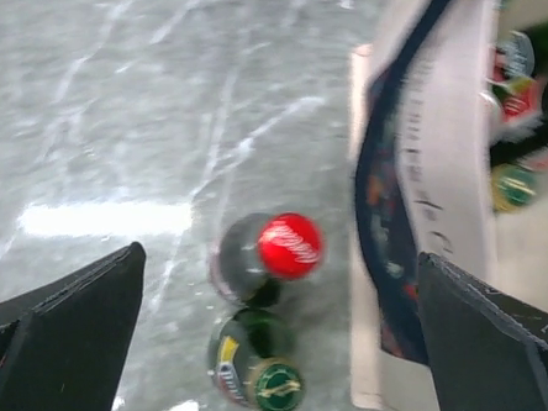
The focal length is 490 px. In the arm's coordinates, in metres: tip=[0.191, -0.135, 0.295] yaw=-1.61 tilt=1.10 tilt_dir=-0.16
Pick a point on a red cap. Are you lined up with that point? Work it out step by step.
Red cap: at (290, 238)
Spot straight below the gripper: (241, 278)
Gap right in the picture ≈ 0.013 m
Gap up in the picture ≈ 0.013 m
Picture right, in the arm's axes = (cos(yaw), sin(yaw)) = (cos(-1.61), sin(-1.61)) = (-0.039, -0.999)
Picture up, in the arm's axes = (-sin(yaw), cos(yaw)) = (0.999, -0.039)
Move = gap right × picture right + gap up × picture up = 0.013 × (-0.039, -0.999) + 0.013 × (0.999, -0.039) = (0.012, -0.013) m
New position = tip + move = (0.191, -0.135) + (0.012, -0.013) = (0.203, -0.148) m
Length of the move = √(0.012² + (-0.013)²) = 0.018 m
Lined up (within 0.02 m)? 0.018 < 0.02, so yes
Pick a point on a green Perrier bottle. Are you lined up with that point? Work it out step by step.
Green Perrier bottle: at (528, 52)
Spot straight below the gripper: (241, 278)
Gap right in the picture ≈ 0.214 m
Gap up in the picture ≈ 0.176 m
Picture right, in the arm's axes = (cos(yaw), sin(yaw)) = (cos(-1.61), sin(-1.61)) = (-0.039, -0.999)
Picture up, in the arm's axes = (-sin(yaw), cos(yaw)) = (0.999, -0.039)
Move = gap right × picture right + gap up × picture up = 0.214 × (-0.039, -0.999) + 0.176 × (0.999, -0.039) = (0.167, -0.221) m
New position = tip + move = (0.191, -0.135) + (0.167, -0.221) = (0.358, -0.356) m
Length of the move = √(0.167² + (-0.221)²) = 0.277 m
Lined up (within 0.02 m)? 0.277 ≥ 0.02, so no
